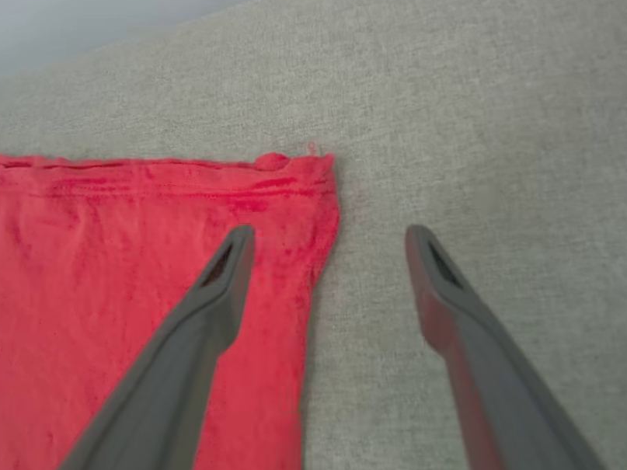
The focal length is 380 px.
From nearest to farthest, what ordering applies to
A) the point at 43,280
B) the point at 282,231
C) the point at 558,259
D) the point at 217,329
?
1. the point at 217,329
2. the point at 558,259
3. the point at 282,231
4. the point at 43,280

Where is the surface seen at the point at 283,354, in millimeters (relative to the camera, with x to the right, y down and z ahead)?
(-14, 54, 175)

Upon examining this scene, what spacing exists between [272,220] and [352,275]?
48mm

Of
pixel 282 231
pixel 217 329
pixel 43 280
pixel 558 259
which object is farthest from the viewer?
pixel 43 280

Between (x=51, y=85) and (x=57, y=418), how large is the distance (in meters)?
0.23

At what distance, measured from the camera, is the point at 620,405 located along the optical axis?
0.457ft

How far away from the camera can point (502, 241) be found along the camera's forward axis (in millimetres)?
159

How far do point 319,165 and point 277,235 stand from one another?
0.04 meters

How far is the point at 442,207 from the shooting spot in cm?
16.8

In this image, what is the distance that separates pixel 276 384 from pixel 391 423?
0.05m

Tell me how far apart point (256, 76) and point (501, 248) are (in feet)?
0.53

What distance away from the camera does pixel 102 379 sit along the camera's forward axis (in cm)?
19.7

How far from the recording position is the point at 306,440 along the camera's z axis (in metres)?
0.17

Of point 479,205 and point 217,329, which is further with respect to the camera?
point 479,205

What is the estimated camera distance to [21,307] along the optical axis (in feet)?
0.73

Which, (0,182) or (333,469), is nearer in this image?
(333,469)

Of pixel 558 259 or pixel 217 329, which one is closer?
pixel 217 329

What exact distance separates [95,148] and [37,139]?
0.188ft

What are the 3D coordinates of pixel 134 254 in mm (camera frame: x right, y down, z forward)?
(-97, 10, 207)

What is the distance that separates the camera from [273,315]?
179mm

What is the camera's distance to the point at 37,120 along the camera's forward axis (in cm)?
26.4

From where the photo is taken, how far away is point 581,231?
15.2 centimetres

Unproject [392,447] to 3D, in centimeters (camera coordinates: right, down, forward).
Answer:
(3.2, 8.7, 15.7)
